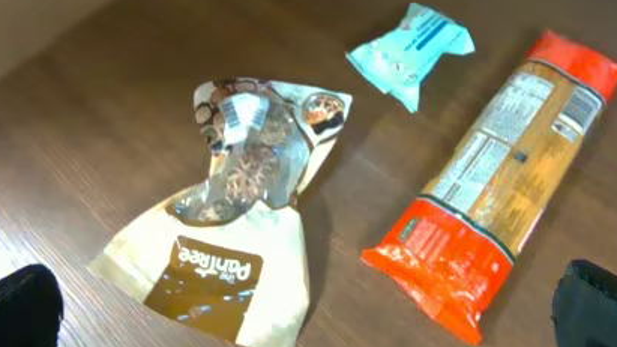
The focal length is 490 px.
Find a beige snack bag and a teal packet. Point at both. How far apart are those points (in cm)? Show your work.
Beige snack bag: at (204, 259), depth: about 35.6 cm
Teal packet: at (395, 59), depth: about 44.2 cm
Offset across the image: about 21.8 cm
Depth offset = 44.2 - 35.6 = 8.6 cm
Straight-line distance = sqrt(offset across the image^2 + depth offset^2) = sqrt(21.8^2 + 8.6^2) = 23.4 cm
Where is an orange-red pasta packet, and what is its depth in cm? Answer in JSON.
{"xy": [451, 245], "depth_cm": 35.5}
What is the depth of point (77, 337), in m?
0.355
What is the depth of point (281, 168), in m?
0.407
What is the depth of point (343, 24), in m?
0.528
